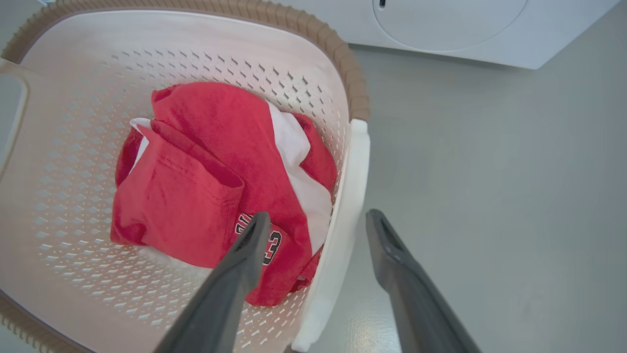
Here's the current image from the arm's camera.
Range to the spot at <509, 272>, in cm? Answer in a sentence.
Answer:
The range from the camera to the spot at <509, 272> is 22.6 centimetres.
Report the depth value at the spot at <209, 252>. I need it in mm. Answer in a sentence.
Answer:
From the lens, the spot at <209, 252> is about 181 millimetres away.
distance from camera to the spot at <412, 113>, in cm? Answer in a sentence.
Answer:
In this image, the depth of the spot at <412, 113> is roughly 25.9 centimetres.
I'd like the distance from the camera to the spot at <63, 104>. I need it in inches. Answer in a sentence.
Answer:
The spot at <63, 104> is at a depth of 7.4 inches.
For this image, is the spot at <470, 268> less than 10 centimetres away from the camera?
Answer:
no
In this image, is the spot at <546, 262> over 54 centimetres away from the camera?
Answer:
no
